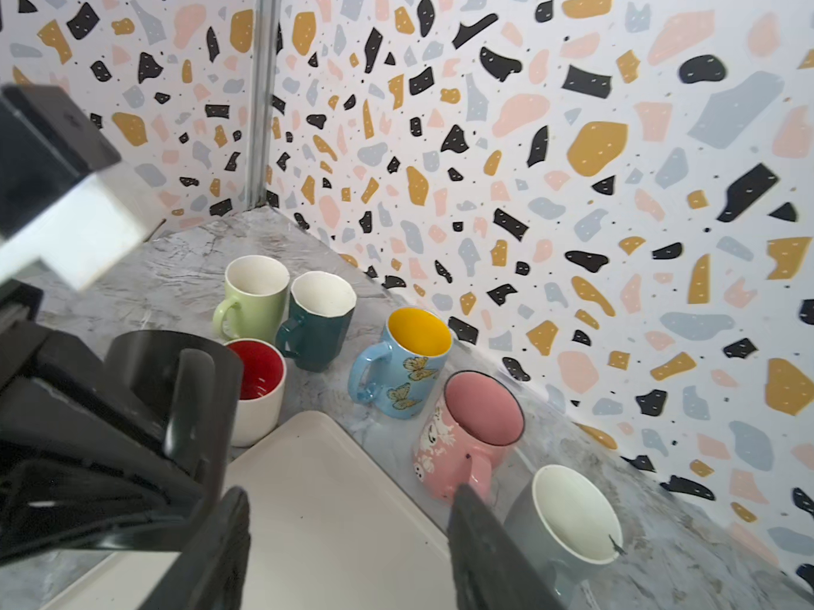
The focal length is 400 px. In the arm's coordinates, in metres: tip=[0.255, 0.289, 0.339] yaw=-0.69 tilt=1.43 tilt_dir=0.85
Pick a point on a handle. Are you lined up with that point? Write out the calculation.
Handle: at (376, 352)
Going straight down, the gripper lands: below the picture
Error right in the picture ≈ 0.079 m
Error up in the picture ≈ 0.280 m
Picture right, in the arm's axes = (cos(yaw), sin(yaw)) = (cos(-0.69), sin(-0.69)) = (0.771, -0.637)
Picture up, in the arm's axes = (-sin(yaw), cos(yaw)) = (0.637, 0.771)
Move = error right × picture right + error up × picture up = 0.079 × (0.771, -0.637) + 0.280 × (0.637, 0.771) = (0.239, 0.166) m
Target = tip + move = (0.255, 0.289) + (0.239, 0.166) = (0.494, 0.455) m
Length of the move = √(0.239² + 0.166²) = 0.291 m
Lined up (within 0.02 m)? 0.291 ≥ 0.02, so no
